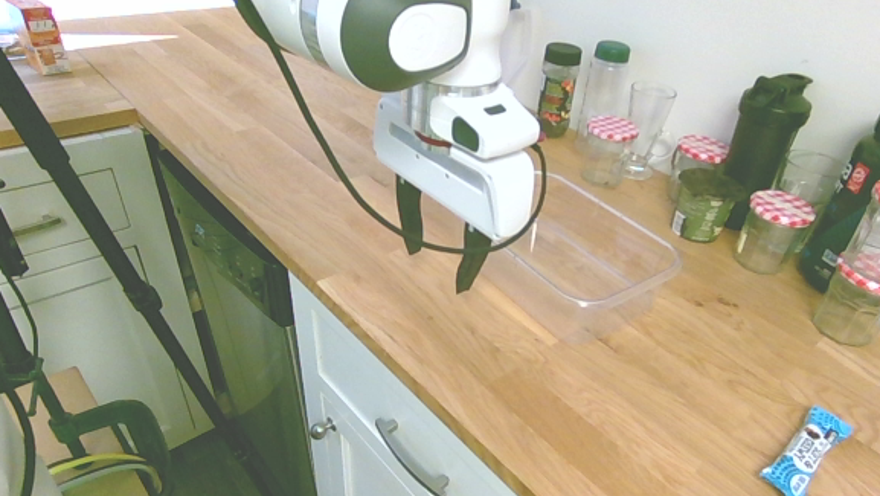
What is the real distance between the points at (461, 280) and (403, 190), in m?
0.115
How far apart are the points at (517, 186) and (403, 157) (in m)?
0.145
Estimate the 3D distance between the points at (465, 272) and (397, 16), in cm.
27.1
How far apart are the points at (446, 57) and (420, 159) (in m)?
0.156
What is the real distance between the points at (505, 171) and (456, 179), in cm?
6.4
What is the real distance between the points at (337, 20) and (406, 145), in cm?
19.7
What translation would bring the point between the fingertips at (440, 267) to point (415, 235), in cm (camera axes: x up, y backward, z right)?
3.6, -0.7, -2.8
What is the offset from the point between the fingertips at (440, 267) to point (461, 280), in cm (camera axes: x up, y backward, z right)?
-1.4, 4.1, 2.5
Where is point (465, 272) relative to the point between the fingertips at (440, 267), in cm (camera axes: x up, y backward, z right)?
-0.6, 5.2, 3.0
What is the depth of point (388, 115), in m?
0.590
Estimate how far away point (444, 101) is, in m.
0.495
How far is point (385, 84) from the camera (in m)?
0.422
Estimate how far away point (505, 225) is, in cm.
52.4
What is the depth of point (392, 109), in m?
0.580
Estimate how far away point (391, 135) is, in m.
0.599
